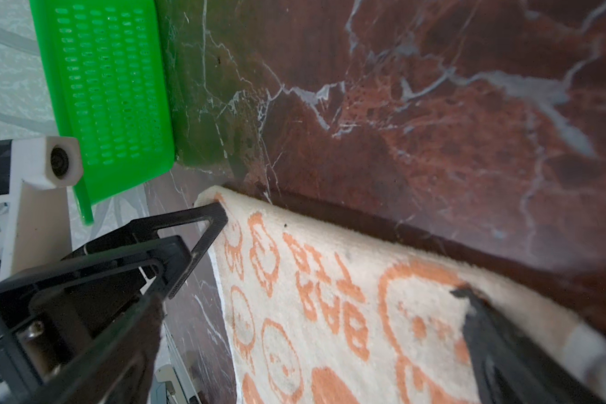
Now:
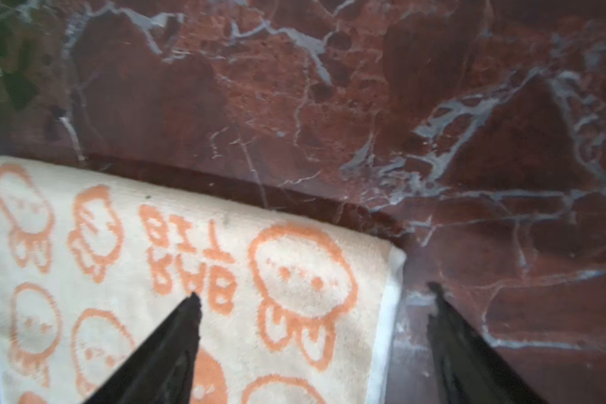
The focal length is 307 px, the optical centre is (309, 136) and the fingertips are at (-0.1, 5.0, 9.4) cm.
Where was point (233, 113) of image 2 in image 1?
[418, 198]
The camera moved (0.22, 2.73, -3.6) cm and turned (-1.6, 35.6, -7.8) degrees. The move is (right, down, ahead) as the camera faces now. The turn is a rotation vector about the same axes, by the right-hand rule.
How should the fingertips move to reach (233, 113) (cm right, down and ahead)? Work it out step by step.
In image 1: (418, 198)
Lens distortion: small
With the camera's turn undone = (418, 198) rotated by (1.6, -35.6, 7.8) degrees = (212, 189)
Shift in y = 189 - 113 = 76 px
Pixels from centre = 189 - 136 = 53 px
Depth = (focal length * move down - pixels from centre * move ahead) / shift = (307 * 2.73 - 53 * (-3.6)) / 76 = (838.11 - (-190.8)) / 76 = 1028.91 / 76 = 13.5 cm
Right of the camera = (x - centre x) * depth / focal length = (233 - 309) * 13.5 / 307 = -3.3 cm
Down from the camera = (y - centre y) * depth / focal length = (113 - 136) * 13.5 / 307 = -1.0 cm
From the fingertips = (right, down, depth) - fingertips = (-3.3, -1.0, 13.5) - (-0.1, 5.0, 9.4) = (-3.2, -6.0, 4.1) cm
Between the fingers? no
